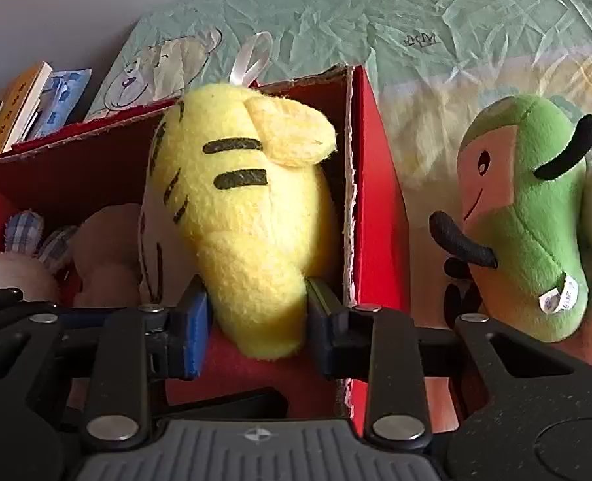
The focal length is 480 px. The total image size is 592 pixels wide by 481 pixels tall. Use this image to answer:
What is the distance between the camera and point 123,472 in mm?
51

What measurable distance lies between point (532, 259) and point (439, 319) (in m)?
0.078

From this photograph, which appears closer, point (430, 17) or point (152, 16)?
point (430, 17)

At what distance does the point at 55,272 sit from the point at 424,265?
0.773 feet

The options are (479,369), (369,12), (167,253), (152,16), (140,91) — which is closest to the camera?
(479,369)

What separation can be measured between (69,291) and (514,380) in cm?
29.5

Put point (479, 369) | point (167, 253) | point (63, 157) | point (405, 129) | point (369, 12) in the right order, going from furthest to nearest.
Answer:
point (369, 12), point (405, 129), point (63, 157), point (167, 253), point (479, 369)

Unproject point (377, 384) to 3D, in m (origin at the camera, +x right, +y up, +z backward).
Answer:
(0.012, -0.022, -0.071)

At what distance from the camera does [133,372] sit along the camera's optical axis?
0.071 m

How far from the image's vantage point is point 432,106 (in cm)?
34.5

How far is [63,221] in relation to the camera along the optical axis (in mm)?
334

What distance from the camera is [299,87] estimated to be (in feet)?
0.697

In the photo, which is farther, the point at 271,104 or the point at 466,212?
the point at 466,212

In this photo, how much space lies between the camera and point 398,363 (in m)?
0.078

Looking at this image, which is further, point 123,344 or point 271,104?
point 271,104

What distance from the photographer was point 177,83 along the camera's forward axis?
483 mm

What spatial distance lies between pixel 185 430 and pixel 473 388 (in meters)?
0.047

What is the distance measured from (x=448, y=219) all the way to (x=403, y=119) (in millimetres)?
159

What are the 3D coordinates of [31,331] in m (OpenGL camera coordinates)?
(-0.048, -0.018, -0.080)

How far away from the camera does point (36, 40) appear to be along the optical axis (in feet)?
2.196

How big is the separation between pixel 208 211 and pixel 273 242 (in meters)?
0.020

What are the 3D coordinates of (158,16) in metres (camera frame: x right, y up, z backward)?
(-0.190, 0.309, -0.608)

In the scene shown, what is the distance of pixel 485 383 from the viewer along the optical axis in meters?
0.070
